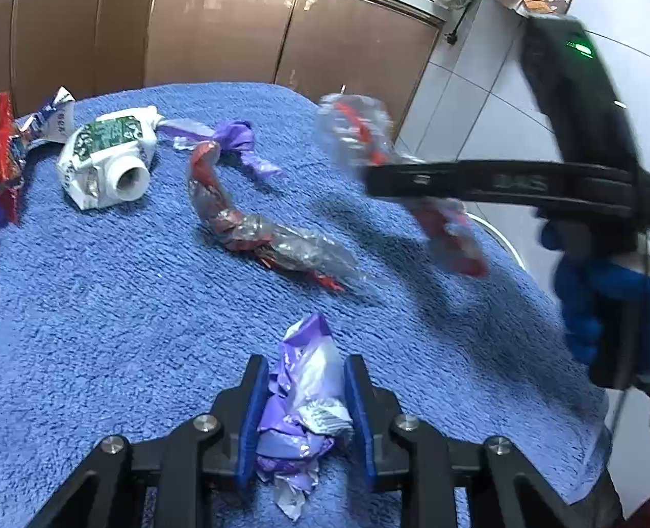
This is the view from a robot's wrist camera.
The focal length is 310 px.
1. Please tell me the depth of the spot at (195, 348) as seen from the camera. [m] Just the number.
0.13
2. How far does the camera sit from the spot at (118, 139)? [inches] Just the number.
8
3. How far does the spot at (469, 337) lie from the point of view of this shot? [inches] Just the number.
7
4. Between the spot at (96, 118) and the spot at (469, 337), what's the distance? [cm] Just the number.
43
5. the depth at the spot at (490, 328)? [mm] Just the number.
200
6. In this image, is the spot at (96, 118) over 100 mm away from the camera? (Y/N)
Y
